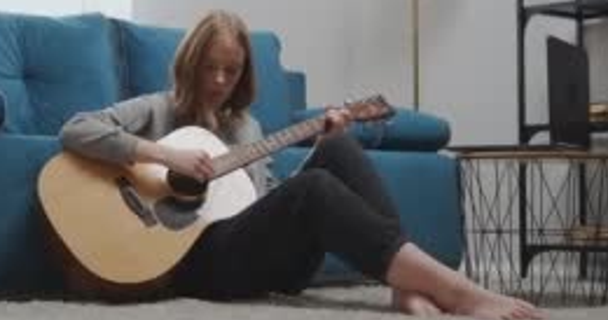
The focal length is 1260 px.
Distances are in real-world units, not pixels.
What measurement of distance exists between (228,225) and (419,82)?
2.61 m

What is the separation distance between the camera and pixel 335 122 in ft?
8.56

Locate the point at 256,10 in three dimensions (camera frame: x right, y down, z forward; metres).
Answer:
(-0.19, -0.60, 5.02)

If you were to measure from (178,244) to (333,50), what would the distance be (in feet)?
9.46

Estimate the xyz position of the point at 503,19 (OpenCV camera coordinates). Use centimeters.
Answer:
(74, -53, 477)

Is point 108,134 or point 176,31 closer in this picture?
point 108,134

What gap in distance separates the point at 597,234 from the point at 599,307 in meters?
0.15

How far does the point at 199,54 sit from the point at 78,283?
547 mm

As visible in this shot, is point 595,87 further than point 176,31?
Yes

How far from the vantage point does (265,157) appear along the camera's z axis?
263 cm

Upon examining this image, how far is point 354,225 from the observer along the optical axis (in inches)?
89.9

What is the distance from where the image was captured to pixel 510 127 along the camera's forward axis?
4699 mm

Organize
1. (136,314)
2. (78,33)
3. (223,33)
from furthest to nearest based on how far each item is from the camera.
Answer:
1. (78,33)
2. (223,33)
3. (136,314)

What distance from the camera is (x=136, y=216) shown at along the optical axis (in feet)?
8.25

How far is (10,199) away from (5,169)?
66 millimetres

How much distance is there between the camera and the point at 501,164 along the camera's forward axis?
4.72 metres

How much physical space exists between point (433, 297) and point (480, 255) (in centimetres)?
218

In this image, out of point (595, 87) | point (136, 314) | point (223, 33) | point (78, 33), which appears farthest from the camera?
point (595, 87)

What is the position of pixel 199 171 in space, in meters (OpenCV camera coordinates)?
(-0.21, 0.02, 2.49)

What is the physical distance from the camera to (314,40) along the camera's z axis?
17.2 feet

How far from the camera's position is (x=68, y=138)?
2588 millimetres

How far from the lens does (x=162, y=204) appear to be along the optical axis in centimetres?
256

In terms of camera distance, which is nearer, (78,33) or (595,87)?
(78,33)
